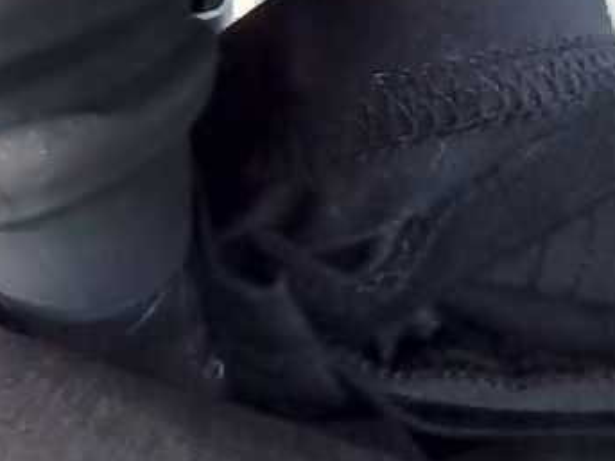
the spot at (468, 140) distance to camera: 0.074 m
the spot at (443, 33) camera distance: 0.076 m
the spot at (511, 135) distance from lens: 0.077 m
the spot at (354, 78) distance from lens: 0.072 m
